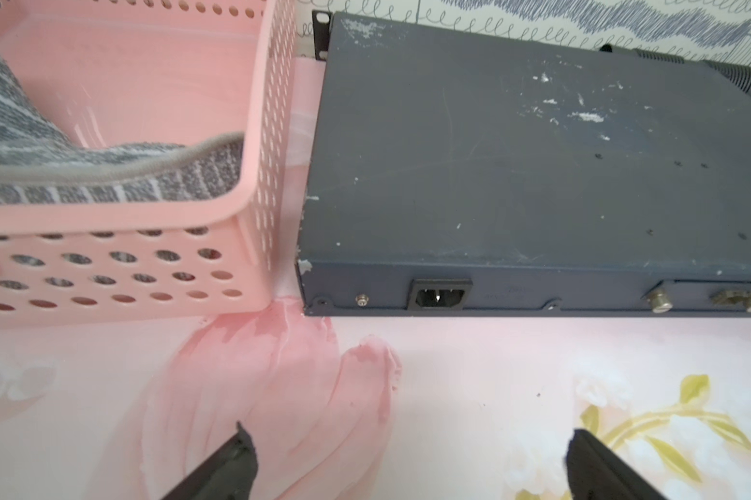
how far ahead of the gripper tips is the flat dark grey metal box at column 530, row 158 along its axis
16.6 cm

Estimate the straight-line distance from the gripper tips to the dishcloth at column 29, row 153.
25.5 cm

Work out how much the end effector should move sideways and vertically to point at the flat dark grey metal box at column 530, row 158.
right 8.0 cm, up 4.9 cm

